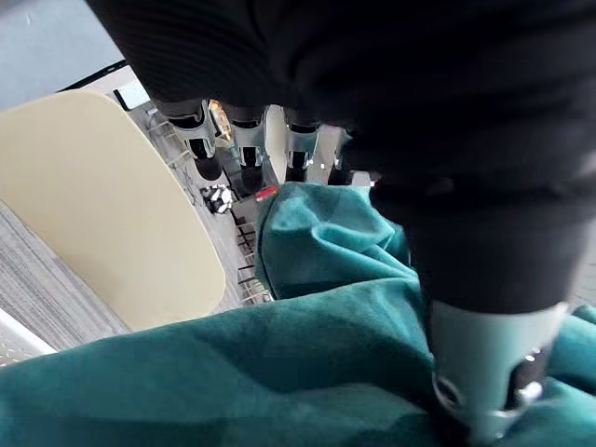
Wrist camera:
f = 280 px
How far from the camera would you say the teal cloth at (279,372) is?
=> 96 millimeters
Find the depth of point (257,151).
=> 159 millimeters
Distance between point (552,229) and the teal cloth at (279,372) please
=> 85 millimeters
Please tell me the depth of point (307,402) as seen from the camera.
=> 88 millimeters
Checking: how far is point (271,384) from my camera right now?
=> 94 millimeters
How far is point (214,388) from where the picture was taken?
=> 93 millimeters
